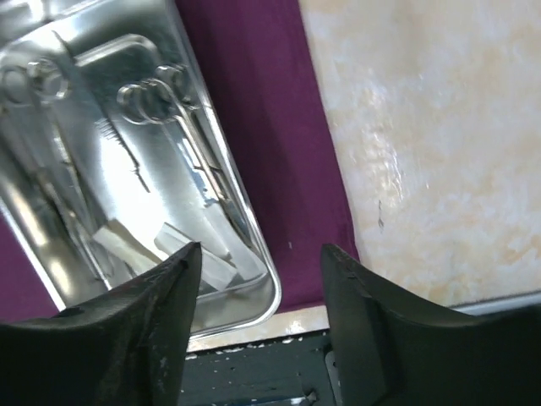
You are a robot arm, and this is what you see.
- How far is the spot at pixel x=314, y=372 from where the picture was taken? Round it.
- roughly 29cm
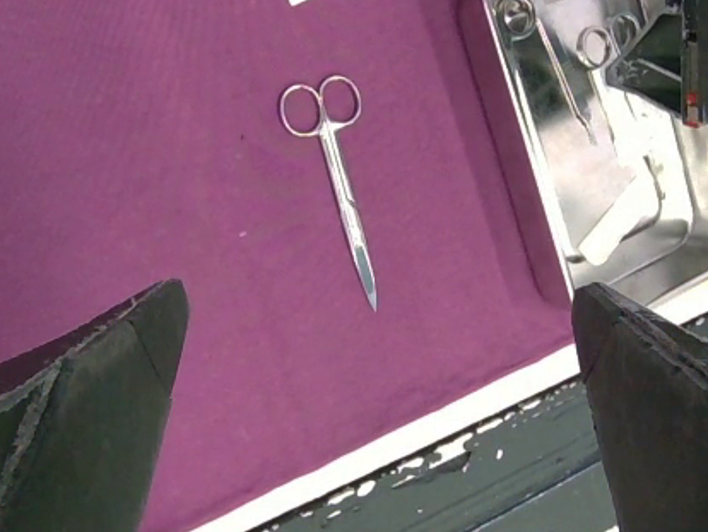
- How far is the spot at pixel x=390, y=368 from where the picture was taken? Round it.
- roughly 41cm
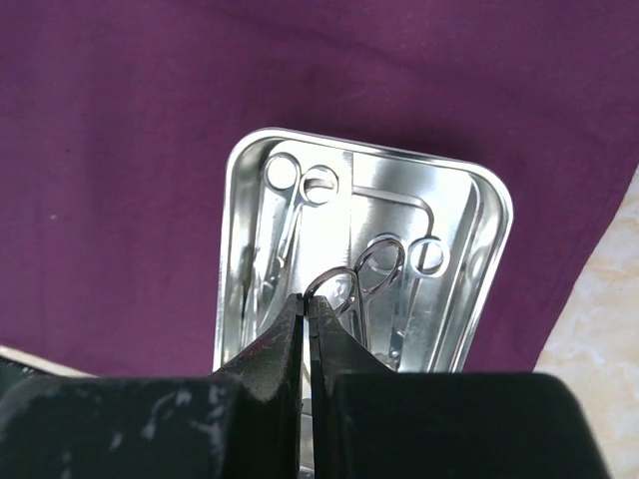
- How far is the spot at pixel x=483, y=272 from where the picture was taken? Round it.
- roughly 22cm
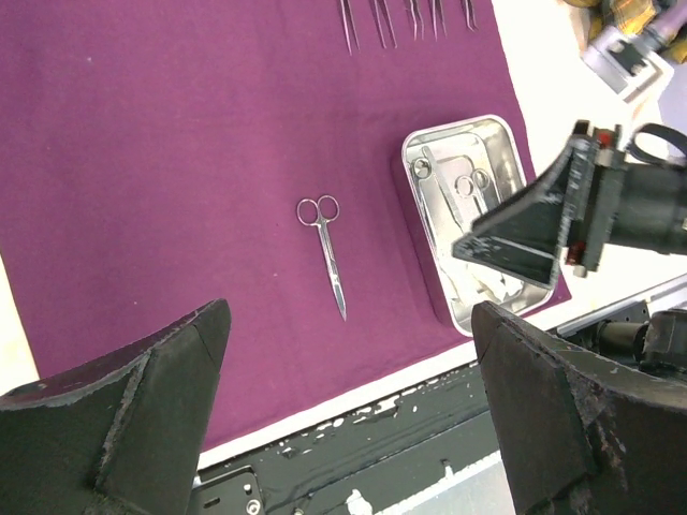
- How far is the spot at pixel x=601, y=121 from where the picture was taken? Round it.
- roughly 64cm
